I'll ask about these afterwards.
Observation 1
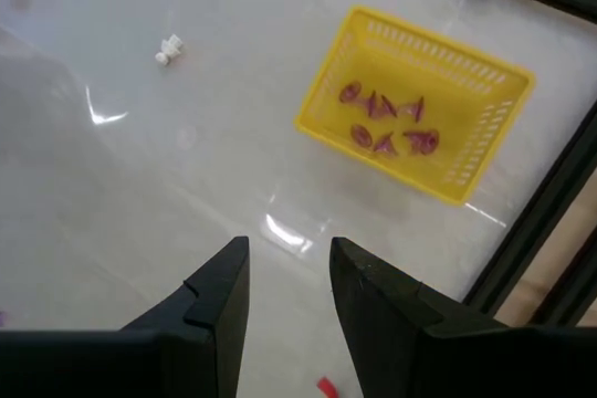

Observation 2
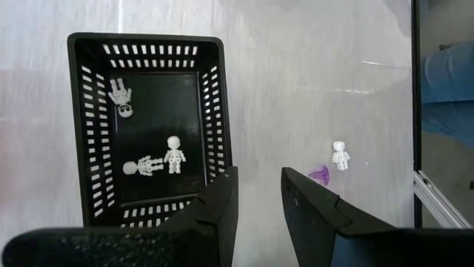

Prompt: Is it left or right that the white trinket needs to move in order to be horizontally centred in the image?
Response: Left

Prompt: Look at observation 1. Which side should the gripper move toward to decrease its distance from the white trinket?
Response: Left

